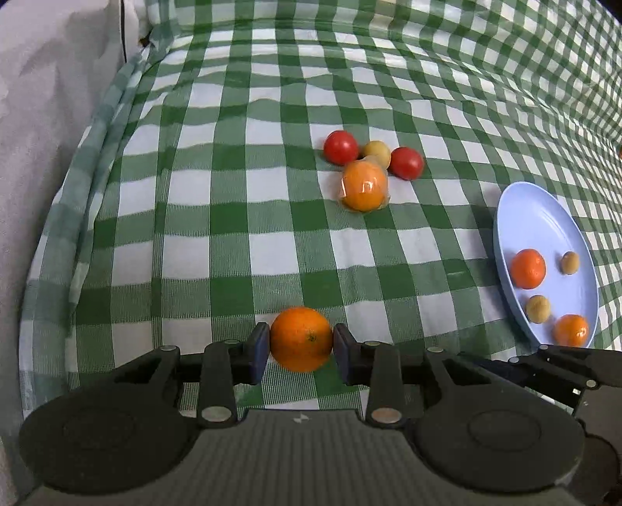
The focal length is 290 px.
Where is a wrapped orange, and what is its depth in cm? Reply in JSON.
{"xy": [364, 186], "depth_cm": 20.5}
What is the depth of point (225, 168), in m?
0.223
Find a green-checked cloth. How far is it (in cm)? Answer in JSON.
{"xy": [218, 218], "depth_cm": 20.6}
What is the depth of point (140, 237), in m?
0.189
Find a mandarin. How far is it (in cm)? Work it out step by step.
Pixel: (301, 339)
Edges: (301, 306), (301, 372)
Apparent span = 372 - 306 = 66 px
Physical span ≈ 3.4 cm
Depth = focal length × physical span / apparent span = 290 × 3.4 / 66 = 14.9 cm
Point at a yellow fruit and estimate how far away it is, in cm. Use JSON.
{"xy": [377, 153], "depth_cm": 24.1}
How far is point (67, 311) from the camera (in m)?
0.144
